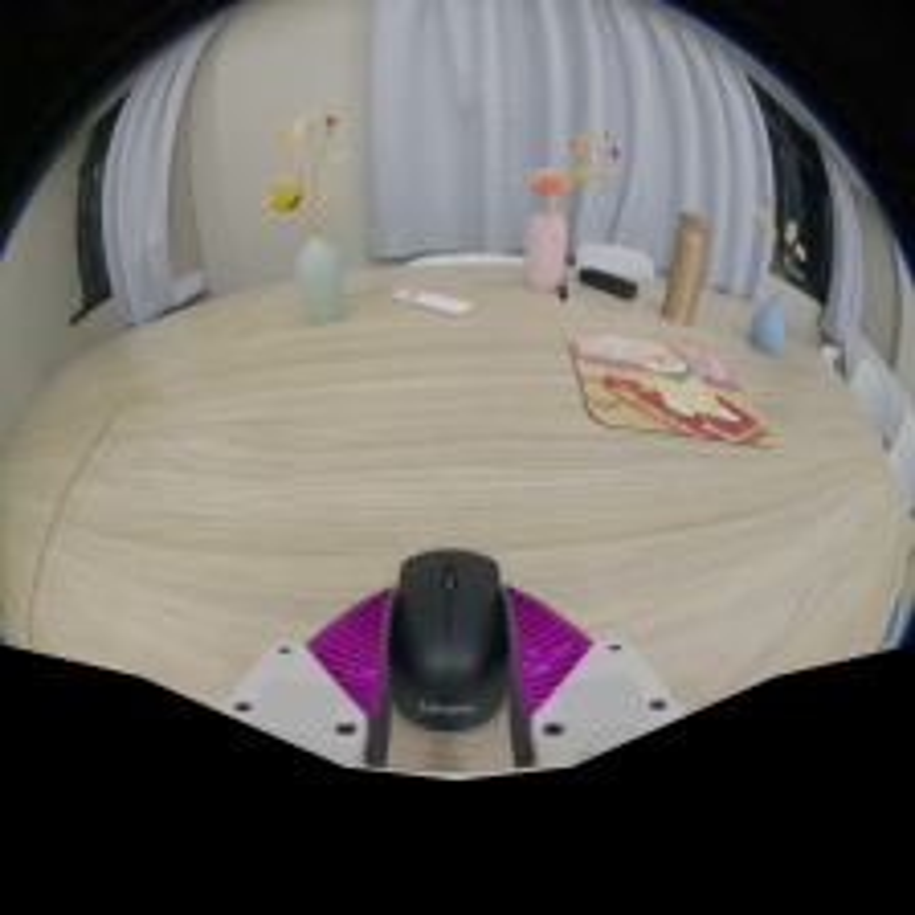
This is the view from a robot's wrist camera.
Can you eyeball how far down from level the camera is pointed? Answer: 45°
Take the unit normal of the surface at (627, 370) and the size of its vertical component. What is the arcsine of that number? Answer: 90°
